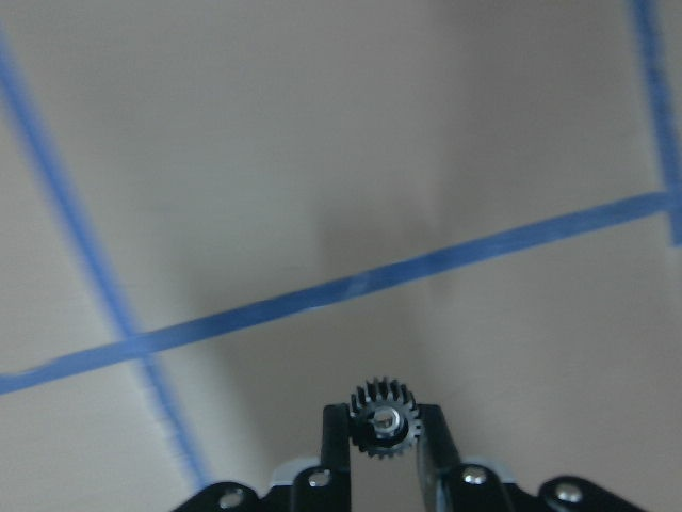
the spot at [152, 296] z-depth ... 7.9 inches
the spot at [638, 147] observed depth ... 7.4 inches
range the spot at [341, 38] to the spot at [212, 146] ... 2.4 inches
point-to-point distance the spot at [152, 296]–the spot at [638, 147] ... 7.8 inches
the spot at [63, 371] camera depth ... 8.2 inches
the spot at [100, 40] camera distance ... 7.0 inches
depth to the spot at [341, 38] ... 7.0 inches
